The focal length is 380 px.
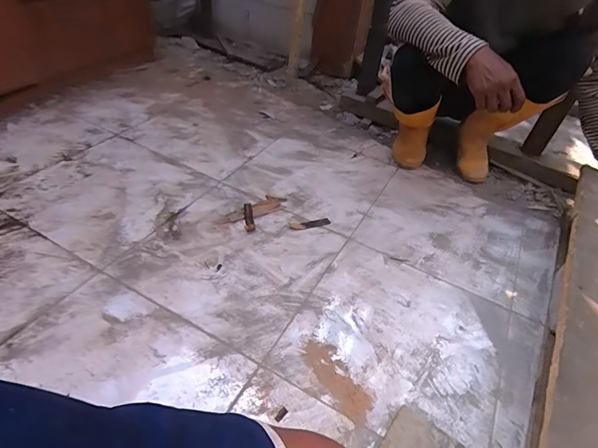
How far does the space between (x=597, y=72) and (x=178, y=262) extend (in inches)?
43.86

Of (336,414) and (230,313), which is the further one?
(230,313)

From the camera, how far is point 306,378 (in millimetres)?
677

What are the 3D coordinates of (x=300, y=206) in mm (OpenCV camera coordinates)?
(6, -46, 1018)

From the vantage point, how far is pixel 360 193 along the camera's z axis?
110.8cm

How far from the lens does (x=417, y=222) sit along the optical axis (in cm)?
101.7

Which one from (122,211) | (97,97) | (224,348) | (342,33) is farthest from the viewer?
(342,33)

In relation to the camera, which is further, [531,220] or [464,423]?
[531,220]

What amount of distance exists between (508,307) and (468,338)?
0.15m

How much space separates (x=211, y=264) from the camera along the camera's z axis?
2.799ft

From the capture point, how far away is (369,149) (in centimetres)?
126.2

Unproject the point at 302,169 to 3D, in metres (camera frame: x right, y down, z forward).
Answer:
(0.013, -0.168, 1.159)

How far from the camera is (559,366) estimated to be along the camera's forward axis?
1.848 ft

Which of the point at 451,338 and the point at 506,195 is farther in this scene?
the point at 506,195

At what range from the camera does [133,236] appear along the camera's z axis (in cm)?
90.5

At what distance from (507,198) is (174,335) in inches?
39.91

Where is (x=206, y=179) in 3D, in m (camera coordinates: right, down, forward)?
(-0.263, -0.128, 1.091)

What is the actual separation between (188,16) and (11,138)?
3.663 ft

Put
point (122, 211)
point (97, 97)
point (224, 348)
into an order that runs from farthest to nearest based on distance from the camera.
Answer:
1. point (97, 97)
2. point (122, 211)
3. point (224, 348)

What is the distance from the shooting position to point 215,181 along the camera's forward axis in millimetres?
1079

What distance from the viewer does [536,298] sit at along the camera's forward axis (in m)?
0.86

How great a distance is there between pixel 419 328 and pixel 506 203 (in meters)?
0.58

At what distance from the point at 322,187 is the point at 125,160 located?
57.7cm
